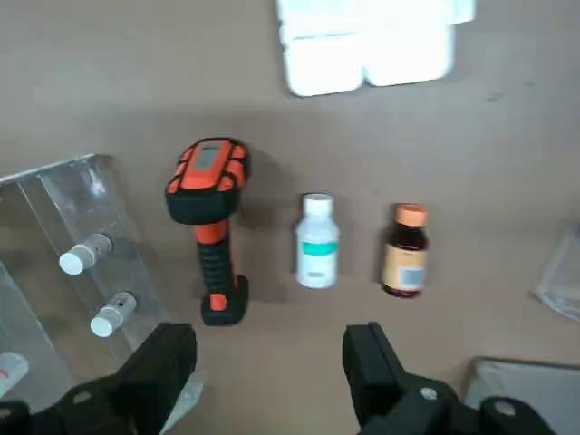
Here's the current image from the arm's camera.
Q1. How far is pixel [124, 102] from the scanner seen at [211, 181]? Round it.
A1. 0.15 meters

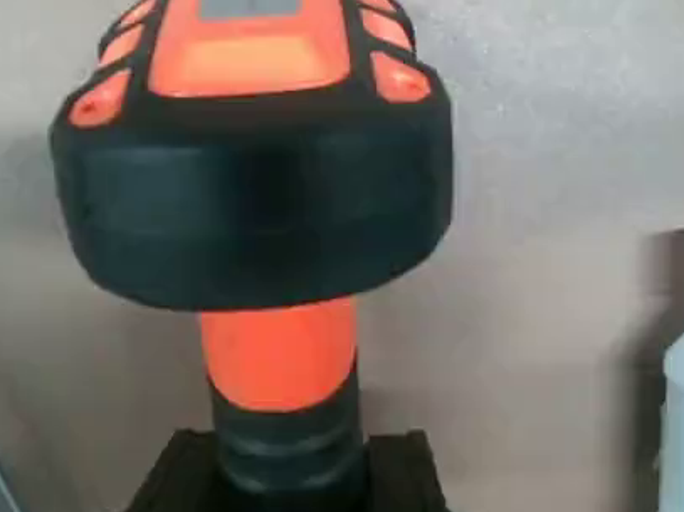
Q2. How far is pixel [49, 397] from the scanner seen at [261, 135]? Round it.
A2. 0.16 meters

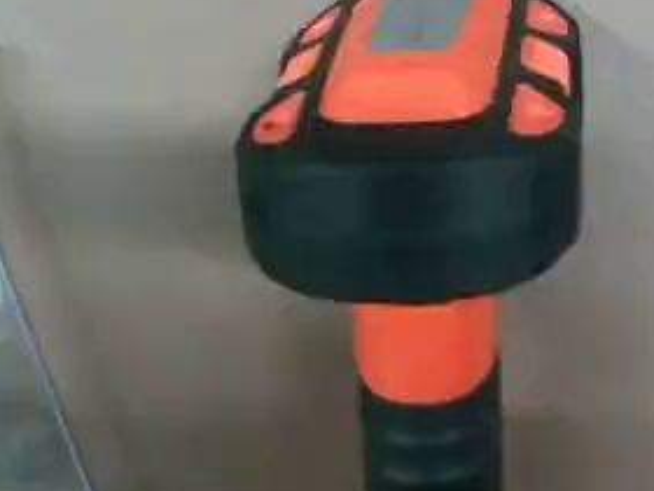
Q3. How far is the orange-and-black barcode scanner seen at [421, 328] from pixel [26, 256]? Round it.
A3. 0.15 meters

